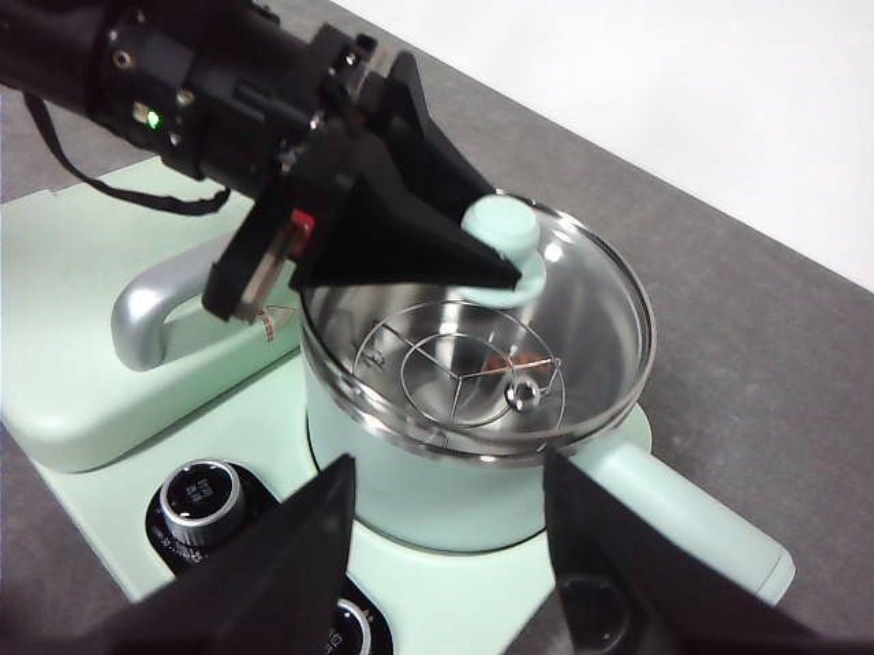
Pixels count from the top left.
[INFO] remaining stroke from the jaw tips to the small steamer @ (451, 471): 0.09 m
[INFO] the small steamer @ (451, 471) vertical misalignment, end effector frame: down 0.06 m
